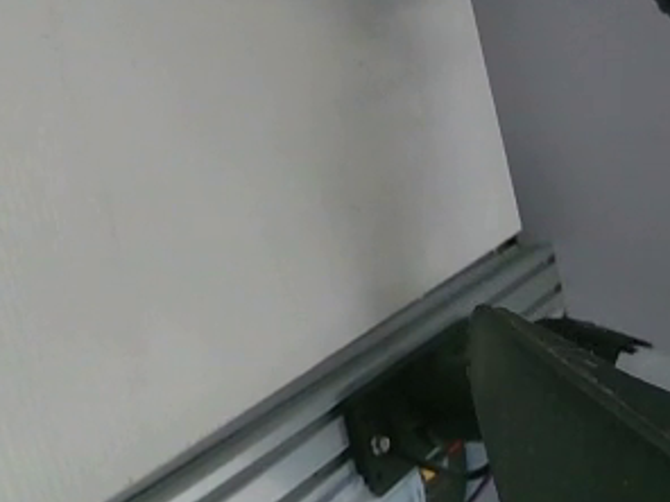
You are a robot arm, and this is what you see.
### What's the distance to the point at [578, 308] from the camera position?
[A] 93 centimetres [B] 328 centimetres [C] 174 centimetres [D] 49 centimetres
[A] 93 centimetres

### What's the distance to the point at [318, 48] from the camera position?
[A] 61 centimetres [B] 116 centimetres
[A] 61 centimetres

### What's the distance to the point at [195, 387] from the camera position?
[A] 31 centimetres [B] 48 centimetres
[B] 48 centimetres

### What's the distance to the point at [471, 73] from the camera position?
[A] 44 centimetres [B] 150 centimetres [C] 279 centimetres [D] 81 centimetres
[D] 81 centimetres

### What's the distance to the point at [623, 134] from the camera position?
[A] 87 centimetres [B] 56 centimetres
[A] 87 centimetres

